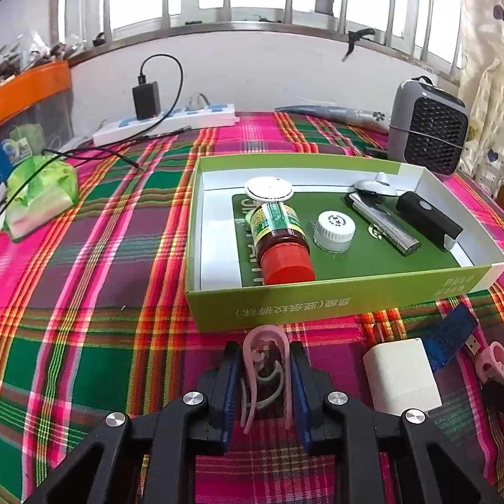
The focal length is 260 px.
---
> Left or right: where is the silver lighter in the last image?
right
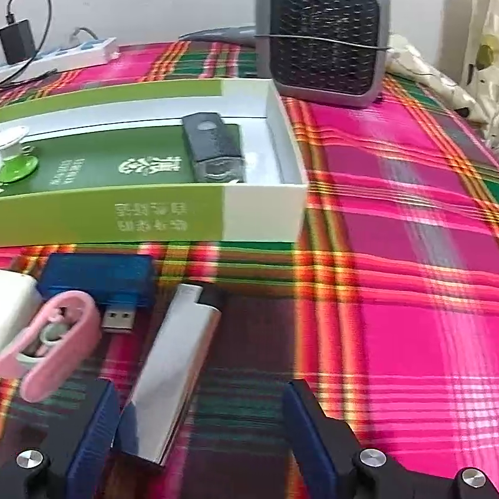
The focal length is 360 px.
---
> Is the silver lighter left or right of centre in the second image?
left
